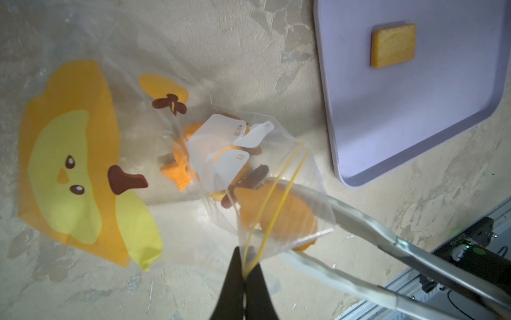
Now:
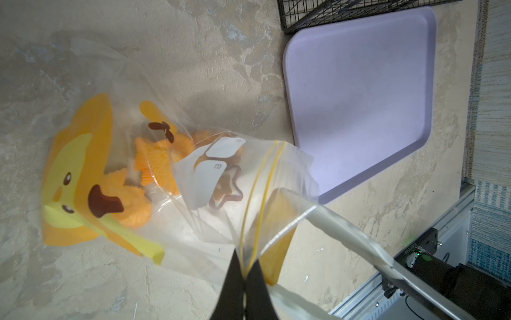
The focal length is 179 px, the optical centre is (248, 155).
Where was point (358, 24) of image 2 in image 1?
out of view
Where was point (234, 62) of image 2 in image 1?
[253, 8]
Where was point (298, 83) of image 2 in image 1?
[331, 36]
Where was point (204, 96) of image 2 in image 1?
[216, 53]
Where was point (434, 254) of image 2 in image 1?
[487, 247]
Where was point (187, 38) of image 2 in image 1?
out of view
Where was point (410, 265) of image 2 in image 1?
[457, 258]
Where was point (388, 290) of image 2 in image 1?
[427, 284]
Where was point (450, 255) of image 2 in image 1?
[508, 249]
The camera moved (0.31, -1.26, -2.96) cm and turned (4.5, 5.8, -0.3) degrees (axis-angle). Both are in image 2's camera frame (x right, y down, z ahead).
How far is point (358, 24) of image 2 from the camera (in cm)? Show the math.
In image 1: out of view, so can't triangulate
Estimated depth ≈ 24.3 cm
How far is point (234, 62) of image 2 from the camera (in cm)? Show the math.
In image 1: (253, 8)
Lens distortion: small, but non-square pixels can throw off triangulation
Estimated depth ≈ 19.2 cm
